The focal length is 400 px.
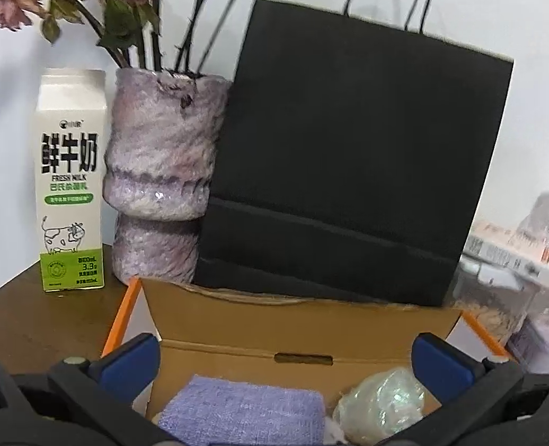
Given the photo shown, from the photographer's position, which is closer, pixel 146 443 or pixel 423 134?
pixel 146 443

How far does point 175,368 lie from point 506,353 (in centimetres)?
30.2

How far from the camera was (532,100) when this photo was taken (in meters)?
0.400

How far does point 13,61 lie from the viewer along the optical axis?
0.487 metres

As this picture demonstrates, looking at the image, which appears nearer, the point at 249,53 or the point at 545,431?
the point at 545,431

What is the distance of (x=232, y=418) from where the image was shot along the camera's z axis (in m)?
0.219

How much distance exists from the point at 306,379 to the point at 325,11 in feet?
1.114

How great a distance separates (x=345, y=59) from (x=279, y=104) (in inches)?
2.88

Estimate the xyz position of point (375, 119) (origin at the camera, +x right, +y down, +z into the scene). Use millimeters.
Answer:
(91, -94, 341)

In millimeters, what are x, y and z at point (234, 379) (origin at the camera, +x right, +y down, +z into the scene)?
(-36, 137, 328)

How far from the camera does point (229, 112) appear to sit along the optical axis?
360 millimetres

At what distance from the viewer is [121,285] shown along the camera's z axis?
0.430 m

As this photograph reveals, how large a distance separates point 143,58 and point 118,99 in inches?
1.94

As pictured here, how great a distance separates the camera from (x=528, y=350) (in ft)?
1.249

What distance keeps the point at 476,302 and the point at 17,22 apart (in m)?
0.532

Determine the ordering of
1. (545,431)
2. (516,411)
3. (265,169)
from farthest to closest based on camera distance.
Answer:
(265,169) → (516,411) → (545,431)

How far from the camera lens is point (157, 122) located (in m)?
0.353

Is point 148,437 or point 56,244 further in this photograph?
point 56,244

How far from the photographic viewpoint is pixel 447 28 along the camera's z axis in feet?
1.299

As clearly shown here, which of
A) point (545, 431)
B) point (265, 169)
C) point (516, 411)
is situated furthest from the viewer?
point (265, 169)

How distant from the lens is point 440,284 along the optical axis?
36.8cm

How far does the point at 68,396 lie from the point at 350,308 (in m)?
0.306

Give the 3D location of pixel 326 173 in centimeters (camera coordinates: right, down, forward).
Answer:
(4.8, -4.6, 36.2)
